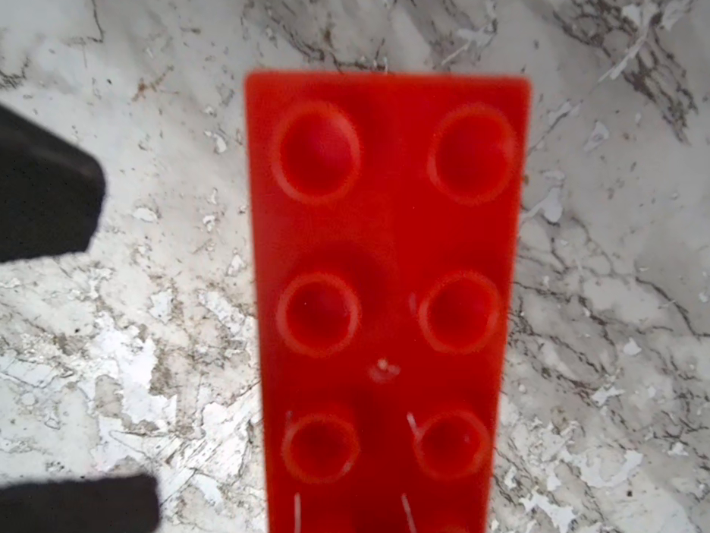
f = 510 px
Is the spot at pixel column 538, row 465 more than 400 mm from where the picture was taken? No
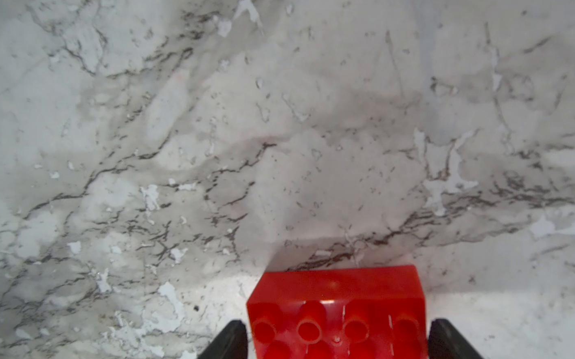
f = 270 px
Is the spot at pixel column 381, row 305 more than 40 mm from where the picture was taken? Yes
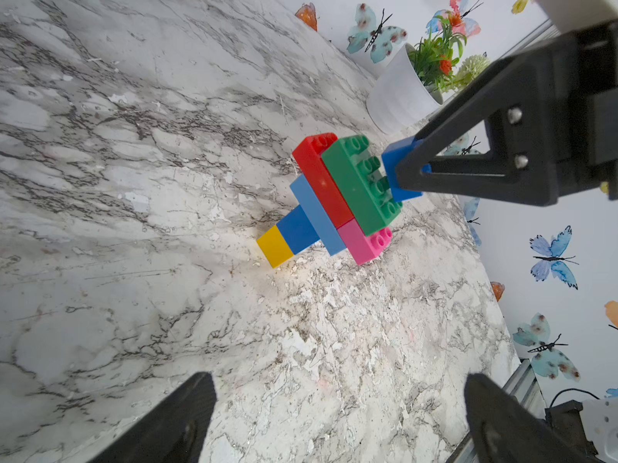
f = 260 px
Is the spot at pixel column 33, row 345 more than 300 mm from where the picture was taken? No
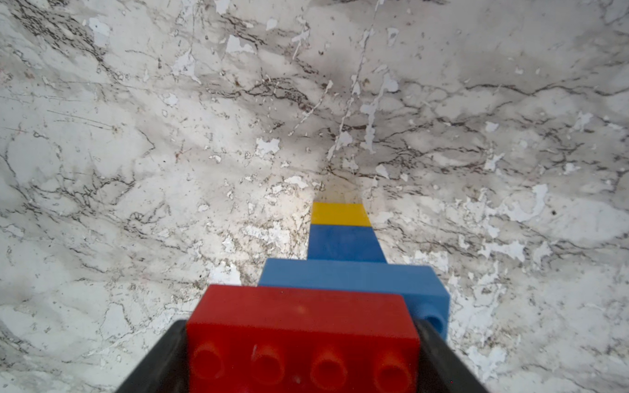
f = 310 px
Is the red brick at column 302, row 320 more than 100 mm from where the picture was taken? No
